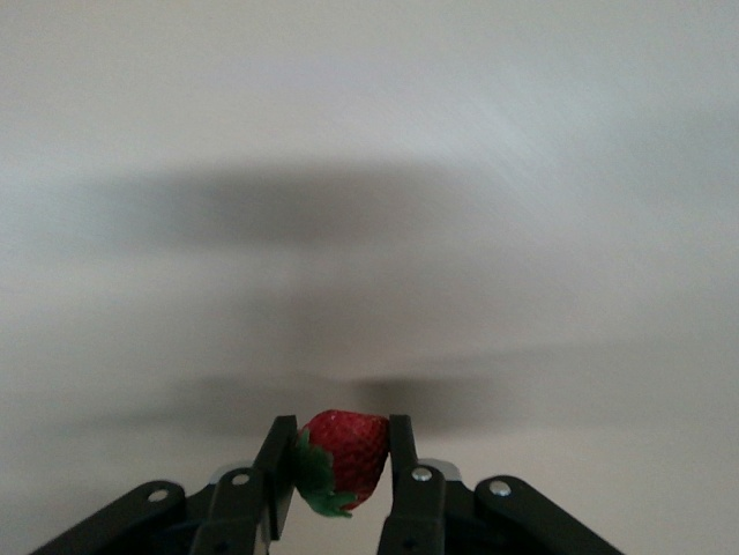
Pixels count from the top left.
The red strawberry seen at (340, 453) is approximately 2.9 centimeters in width.
